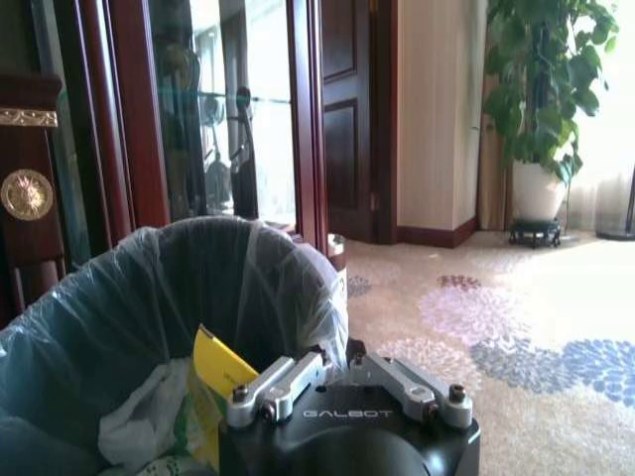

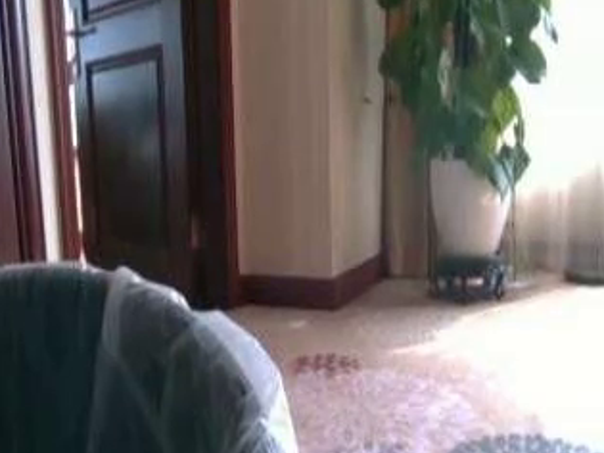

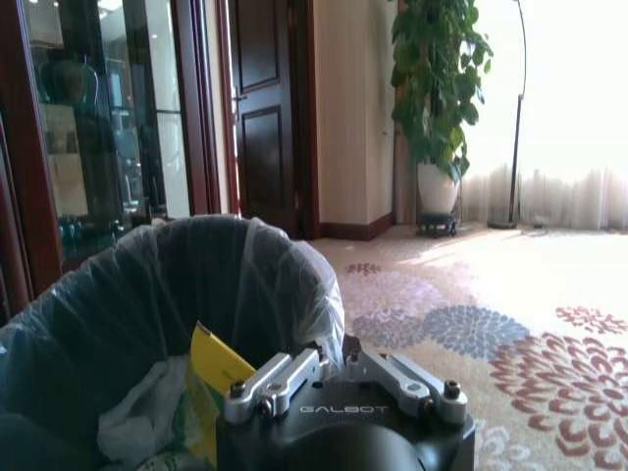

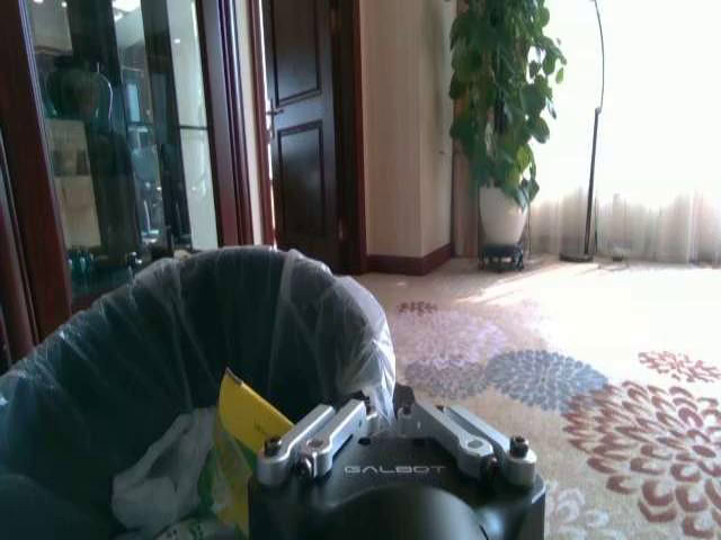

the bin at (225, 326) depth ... 25.2 cm
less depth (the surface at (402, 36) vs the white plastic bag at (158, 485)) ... the white plastic bag at (158, 485)
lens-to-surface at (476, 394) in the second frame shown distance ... 160.6 cm
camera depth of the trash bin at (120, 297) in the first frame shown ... 24.1 cm
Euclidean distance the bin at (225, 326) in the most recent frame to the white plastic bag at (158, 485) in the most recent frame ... 8.1 cm
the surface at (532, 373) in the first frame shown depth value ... 94.1 cm
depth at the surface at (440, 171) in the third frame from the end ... 249.8 cm
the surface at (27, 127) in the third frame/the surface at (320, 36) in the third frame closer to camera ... the surface at (27, 127) in the third frame
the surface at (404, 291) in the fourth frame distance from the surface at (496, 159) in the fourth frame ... 83.2 cm
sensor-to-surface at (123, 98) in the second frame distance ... 266.0 cm
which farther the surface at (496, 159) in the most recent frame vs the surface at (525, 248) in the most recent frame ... the surface at (525, 248) in the most recent frame
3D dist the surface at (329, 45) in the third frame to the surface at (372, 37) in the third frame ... 32.0 cm
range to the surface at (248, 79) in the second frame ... 252.6 cm
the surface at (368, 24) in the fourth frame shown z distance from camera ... 237.0 cm
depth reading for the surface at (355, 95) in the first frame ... 233.9 cm
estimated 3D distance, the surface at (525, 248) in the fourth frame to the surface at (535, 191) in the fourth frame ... 70.8 cm
